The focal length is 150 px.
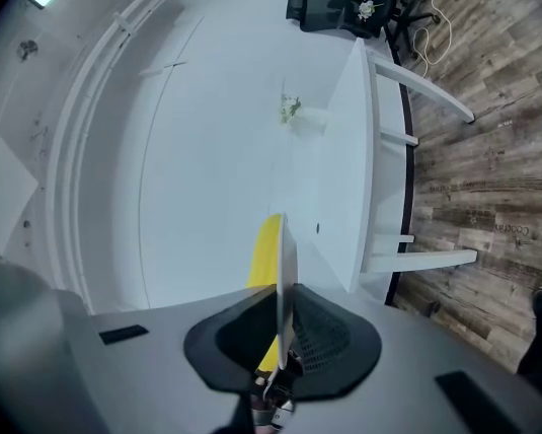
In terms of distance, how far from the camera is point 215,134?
1.005 metres

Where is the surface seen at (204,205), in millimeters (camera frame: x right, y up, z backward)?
(-478, 80, -1058)

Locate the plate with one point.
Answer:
(286,265)

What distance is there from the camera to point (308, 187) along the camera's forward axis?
0.988m

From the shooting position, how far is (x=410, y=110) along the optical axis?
0.828m

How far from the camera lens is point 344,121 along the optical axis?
52.6 cm

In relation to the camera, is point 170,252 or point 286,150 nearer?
point 286,150

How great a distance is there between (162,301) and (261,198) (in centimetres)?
131.7

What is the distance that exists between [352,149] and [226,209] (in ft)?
2.797

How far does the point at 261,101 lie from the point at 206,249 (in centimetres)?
115.5

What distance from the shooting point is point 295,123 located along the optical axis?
0.950m

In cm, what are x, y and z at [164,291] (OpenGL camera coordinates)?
(-95.0, -66.0, -116.5)

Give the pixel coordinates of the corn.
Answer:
(260, 257)

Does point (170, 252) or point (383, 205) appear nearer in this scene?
point (383, 205)

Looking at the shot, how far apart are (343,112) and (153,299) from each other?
78.78 inches

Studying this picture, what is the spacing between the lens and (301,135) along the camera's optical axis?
955 millimetres

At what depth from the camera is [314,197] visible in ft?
3.253

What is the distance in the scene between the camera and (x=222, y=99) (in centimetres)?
97.5
